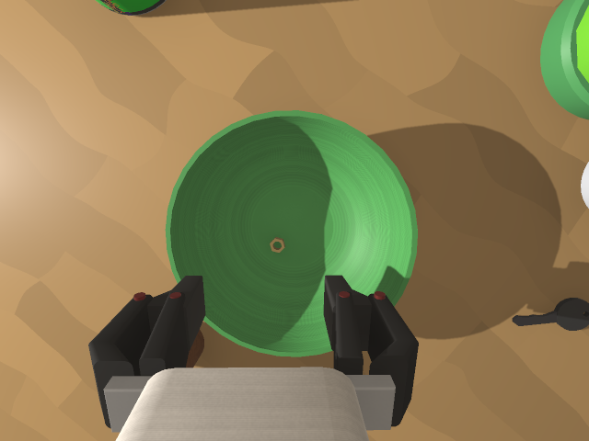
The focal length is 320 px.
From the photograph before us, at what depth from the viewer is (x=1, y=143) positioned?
23.5 centimetres

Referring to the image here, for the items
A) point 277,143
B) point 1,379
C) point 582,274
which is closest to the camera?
point 277,143

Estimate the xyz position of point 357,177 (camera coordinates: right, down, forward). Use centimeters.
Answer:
(4.0, -2.8, 20.5)

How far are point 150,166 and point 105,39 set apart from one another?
0.301ft

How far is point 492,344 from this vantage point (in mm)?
239

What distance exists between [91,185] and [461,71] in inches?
10.80

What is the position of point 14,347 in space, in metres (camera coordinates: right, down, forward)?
(-0.241, 0.109, 0.265)

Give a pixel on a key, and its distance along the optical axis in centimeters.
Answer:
(561, 315), 22.9 centimeters

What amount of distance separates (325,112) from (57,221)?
22.2cm

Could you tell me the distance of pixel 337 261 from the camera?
0.752 feet

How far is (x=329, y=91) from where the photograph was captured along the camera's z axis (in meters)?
0.216

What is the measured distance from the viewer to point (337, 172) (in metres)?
0.212

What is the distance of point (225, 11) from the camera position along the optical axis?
211 mm

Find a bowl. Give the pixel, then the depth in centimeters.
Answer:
[299, 204], 22.6 centimeters

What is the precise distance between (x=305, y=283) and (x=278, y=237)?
0.039 m

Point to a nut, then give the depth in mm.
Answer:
(273, 247), 228 mm

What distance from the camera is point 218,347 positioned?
0.831ft

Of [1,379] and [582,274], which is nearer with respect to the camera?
[582,274]

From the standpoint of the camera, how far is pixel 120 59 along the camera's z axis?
0.721ft

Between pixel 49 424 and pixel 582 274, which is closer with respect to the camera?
pixel 582 274
